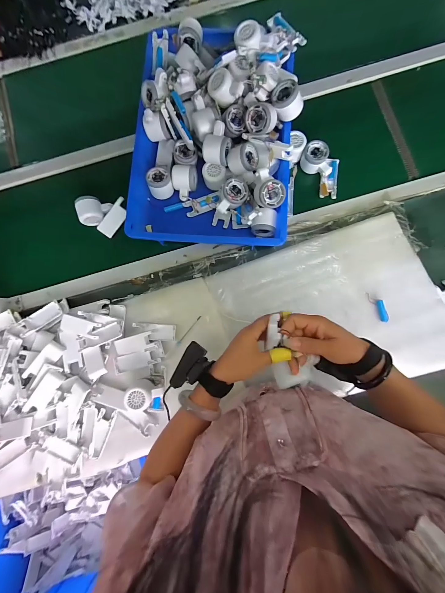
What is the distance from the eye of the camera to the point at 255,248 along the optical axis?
1.951ft

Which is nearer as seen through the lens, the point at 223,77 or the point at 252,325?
the point at 252,325

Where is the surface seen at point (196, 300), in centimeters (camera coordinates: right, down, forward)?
(-6.0, 0.7, 58.2)

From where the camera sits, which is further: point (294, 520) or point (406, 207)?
point (406, 207)

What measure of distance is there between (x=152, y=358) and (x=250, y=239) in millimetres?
363

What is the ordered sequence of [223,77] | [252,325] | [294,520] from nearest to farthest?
[294,520]
[252,325]
[223,77]

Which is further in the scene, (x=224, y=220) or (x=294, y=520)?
(x=224, y=220)

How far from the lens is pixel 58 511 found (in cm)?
77.4

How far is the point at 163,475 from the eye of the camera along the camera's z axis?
35.0 centimetres

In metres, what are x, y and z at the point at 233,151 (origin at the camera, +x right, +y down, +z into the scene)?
(0.027, -0.331, 0.534)

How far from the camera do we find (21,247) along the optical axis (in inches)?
24.74

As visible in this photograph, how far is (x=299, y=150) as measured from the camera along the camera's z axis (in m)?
0.564

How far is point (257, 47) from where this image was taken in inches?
19.95

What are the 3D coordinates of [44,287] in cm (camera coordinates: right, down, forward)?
(-46.0, -2.4, 64.6)

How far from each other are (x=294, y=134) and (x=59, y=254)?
671 millimetres

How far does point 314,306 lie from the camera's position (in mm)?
569

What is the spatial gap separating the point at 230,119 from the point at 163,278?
39.8 cm

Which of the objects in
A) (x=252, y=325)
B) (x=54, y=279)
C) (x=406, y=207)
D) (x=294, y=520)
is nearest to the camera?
(x=294, y=520)

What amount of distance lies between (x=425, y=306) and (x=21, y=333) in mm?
934

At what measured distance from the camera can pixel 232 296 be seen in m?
0.581

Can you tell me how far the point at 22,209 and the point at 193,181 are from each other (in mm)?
451

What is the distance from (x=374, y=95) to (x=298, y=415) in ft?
2.574

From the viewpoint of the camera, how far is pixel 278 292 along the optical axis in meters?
0.578
